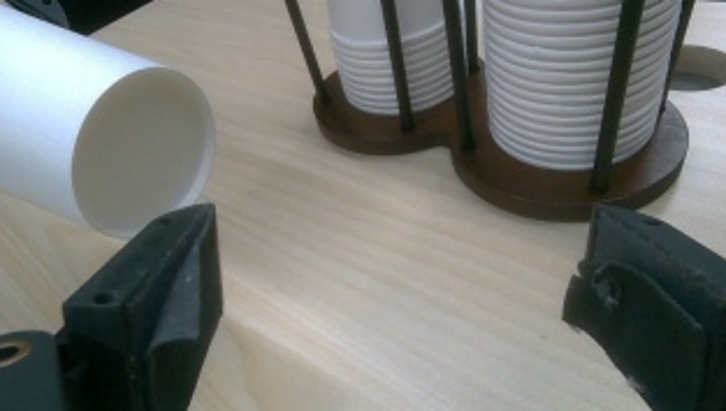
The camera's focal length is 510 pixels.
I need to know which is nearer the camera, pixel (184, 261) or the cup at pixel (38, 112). pixel (184, 261)
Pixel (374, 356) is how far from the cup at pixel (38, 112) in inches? 5.4 inches
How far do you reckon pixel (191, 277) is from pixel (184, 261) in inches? 0.1 inches
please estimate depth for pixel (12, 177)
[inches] 5.7 inches
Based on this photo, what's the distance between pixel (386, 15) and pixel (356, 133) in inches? 2.8 inches
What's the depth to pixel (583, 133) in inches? 8.2 inches
